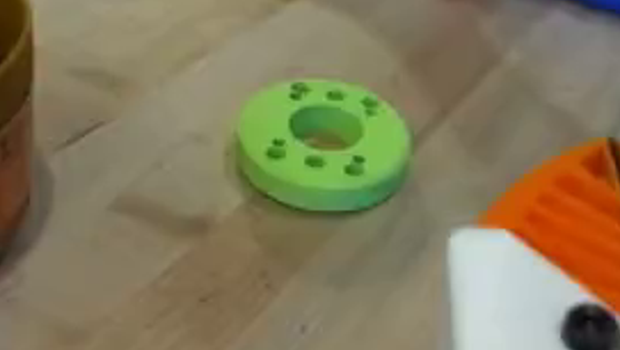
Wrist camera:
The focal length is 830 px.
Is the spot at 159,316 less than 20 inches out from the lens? Yes.
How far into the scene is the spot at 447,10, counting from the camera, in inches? The spot at 447,10 sits about 22.4 inches away.
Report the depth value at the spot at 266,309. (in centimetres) Roughly 35.6 centimetres from the viewpoint.
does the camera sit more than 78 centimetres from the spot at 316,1 No.
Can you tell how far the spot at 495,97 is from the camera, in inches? 19.4 inches from the camera.
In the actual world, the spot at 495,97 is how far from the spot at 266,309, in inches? Roughly 8.5 inches.
